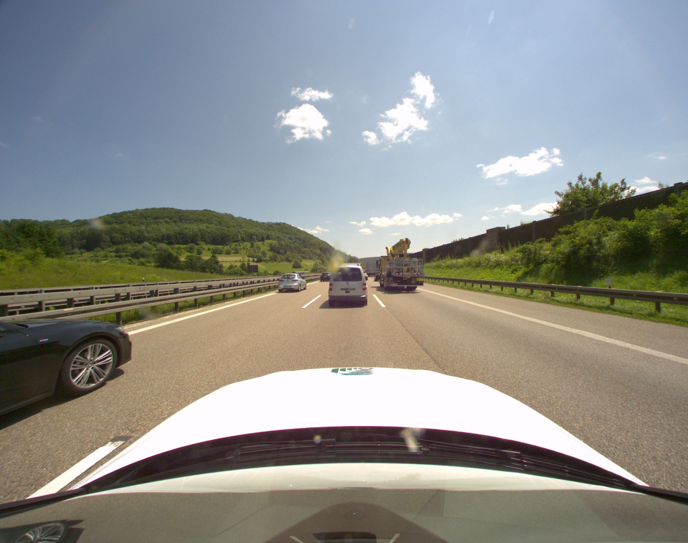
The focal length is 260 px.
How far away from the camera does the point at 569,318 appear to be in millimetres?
7580

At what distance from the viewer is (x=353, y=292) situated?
10.8 metres

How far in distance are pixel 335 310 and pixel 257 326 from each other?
3.36 meters

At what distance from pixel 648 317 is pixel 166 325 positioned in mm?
13888

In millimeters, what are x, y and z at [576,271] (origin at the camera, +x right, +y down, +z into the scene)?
(12949, 114, 14637)

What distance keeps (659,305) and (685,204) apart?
4935 mm

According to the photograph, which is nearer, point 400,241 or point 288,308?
point 288,308

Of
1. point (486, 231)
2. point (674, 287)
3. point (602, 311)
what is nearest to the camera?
point (602, 311)

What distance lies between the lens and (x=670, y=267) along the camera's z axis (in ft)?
34.5

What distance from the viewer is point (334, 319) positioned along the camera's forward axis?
8005 mm

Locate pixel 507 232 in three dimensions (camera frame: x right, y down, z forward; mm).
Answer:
(16754, -3875, 27246)

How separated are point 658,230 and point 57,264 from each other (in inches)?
1986

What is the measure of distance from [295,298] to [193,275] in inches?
1647

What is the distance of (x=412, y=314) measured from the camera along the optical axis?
8909mm

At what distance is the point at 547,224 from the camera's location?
2180 centimetres

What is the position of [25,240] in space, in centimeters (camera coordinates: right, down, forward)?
(-6091, -550, 4856)

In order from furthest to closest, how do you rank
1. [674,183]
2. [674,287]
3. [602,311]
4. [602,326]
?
1. [674,183]
2. [674,287]
3. [602,311]
4. [602,326]

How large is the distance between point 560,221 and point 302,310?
72.0 feet

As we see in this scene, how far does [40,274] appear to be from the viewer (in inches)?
1032

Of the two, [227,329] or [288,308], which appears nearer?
[227,329]

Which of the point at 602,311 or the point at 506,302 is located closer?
the point at 602,311

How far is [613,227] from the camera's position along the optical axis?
48.8ft

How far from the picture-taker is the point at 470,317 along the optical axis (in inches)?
318
